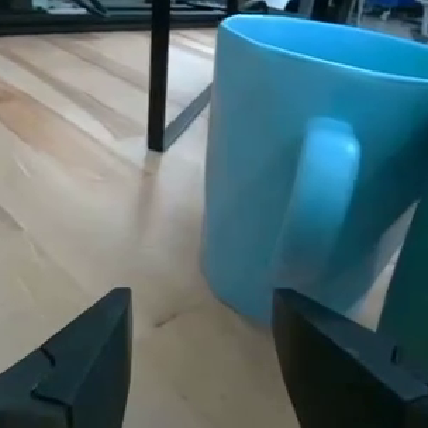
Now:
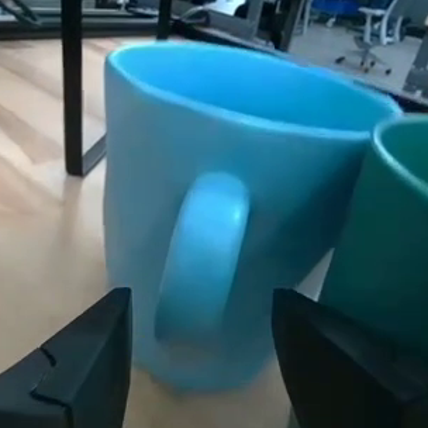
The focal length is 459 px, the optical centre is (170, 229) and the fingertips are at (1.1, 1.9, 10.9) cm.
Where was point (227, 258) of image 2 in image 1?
[345, 189]
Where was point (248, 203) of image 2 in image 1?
[359, 141]
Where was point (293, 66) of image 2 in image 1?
[383, 33]
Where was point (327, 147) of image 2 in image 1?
[424, 92]
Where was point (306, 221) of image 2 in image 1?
[405, 161]
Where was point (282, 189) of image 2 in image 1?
[384, 131]
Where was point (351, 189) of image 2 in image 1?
out of view
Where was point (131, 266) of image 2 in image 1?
[233, 210]
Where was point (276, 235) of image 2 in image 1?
[378, 175]
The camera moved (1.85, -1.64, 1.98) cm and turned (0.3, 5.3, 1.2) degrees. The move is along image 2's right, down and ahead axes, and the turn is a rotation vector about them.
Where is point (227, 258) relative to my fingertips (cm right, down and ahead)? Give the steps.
In image 1: (345, 189)
Lens distortion: small
With the camera's turn undone = (345, 189) rotated by (-0.3, -5.3, -1.2) degrees = (297, 189)
Parallax in x = 297 − 227 = 70 px
Pixels from centre = 297 − 170 = 127 px
Depth = (focal length × move right − pixels from centre × move ahead) / parallax = (459 × 1.85 − 127 × 1.98) / 70 = (849.15 − 251.46) / 70 = 597.69 / 70 = 8.5 cm
Right of the camera = (x − centre x) × depth / focal length = (227 − 170) × 8.5 / 459 = 1.1 cm
Down from the camera = (y − centre y) × depth / focal length = (258 − 229) × 8.5 / 459 = 0.5 cm
Offset = (right, down, depth) − fingertips = (1.1, 0.5, 8.5) − (1.1, 1.9, 10.9) = (0.0, -1.4, -2.4) cm
Between the fingers? no
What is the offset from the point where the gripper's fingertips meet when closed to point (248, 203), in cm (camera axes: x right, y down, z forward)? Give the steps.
In image 1: (359, 141)
Lens distortion: small
With the camera's turn undone = (359, 141) rotated by (-0.3, -5.3, -1.2) degrees = (309, 143)
Parallax in x = 309 − 248 = 61 px
Pixels from centre = 309 − 170 = 139 px
Depth = (focal length × move right − pixels from centre × move ahead) / parallax = (459 × 1.85 − 139 × 1.98) / 61 = (849.15 − 275.22) / 61 = 573.93 / 61 = 9.4 cm
Right of the camera = (x − centre x) × depth / focal length = (248 − 170) × 9.4 / 459 = 1.6 cm
Down from the camera = (y − centre y) × depth / focal length = (203 − 229) × 9.4 / 459 = -0.5 cm
Offset = (right, down, depth) − fingertips = (1.6, -0.5, 9.4) − (1.1, 1.9, 10.9) = (0.5, -2.4, -1.5) cm
Between the fingers? no
